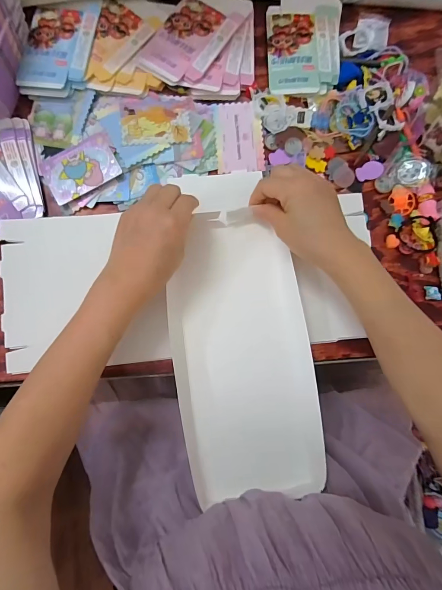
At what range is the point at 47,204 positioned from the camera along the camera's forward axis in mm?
400

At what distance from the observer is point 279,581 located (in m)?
0.213

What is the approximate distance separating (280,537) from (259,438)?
0.405 feet

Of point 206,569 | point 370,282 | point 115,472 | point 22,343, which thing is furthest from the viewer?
point 115,472

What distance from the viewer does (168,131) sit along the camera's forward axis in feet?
1.374

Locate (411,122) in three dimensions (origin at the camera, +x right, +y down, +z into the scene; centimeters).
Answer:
(24.1, -21.9, 44.1)

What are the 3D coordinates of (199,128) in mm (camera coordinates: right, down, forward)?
(-30, -213, 426)

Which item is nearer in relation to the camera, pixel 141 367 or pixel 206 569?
pixel 206 569

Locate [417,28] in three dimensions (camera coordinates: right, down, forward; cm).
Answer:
(27.5, -37.7, 49.4)

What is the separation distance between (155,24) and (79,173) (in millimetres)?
223

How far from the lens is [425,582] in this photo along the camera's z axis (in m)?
0.200

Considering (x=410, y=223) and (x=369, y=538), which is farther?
(x=410, y=223)

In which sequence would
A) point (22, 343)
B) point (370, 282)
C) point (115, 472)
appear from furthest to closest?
point (115, 472) > point (22, 343) > point (370, 282)

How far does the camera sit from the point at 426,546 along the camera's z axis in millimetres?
238

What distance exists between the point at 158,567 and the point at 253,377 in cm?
20.2

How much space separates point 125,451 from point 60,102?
463mm

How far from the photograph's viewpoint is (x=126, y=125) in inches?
16.21

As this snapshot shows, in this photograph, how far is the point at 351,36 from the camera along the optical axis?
0.468 metres

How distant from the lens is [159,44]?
0.429 metres

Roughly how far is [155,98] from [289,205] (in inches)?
9.62

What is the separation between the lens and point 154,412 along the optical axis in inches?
18.12

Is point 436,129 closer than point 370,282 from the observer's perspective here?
No

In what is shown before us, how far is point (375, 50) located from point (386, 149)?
14.3 centimetres
